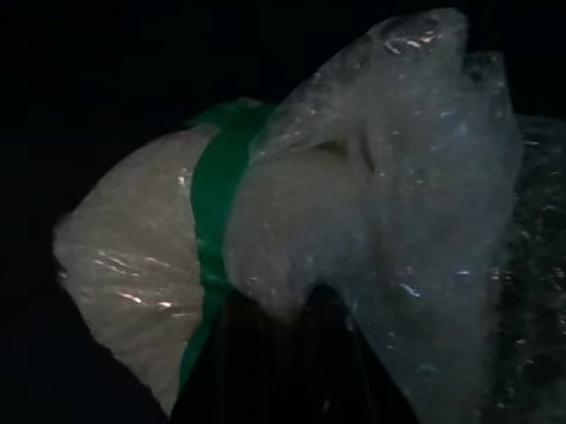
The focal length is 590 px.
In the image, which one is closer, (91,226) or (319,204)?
(319,204)

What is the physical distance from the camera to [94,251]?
0.131m

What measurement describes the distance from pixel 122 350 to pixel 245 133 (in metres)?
0.056

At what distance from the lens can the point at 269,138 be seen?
0.112 m

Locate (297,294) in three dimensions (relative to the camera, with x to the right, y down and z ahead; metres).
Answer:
(0.002, 0.013, 0.096)

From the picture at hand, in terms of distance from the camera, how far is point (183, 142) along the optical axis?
0.127 metres

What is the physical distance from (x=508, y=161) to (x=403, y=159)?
0.026 m

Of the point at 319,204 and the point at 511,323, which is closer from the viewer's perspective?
the point at 319,204

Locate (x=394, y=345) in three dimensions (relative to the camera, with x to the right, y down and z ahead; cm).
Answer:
(2.1, 2.5, 11.4)

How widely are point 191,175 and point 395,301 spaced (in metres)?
0.046

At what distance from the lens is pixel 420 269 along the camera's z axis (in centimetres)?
11.3

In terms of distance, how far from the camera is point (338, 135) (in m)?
0.110

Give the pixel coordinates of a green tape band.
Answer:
(217, 216)

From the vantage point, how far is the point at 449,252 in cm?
11.4

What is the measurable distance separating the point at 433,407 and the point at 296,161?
2.14 inches

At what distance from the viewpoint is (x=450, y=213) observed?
112 millimetres

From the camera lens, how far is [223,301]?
103 mm
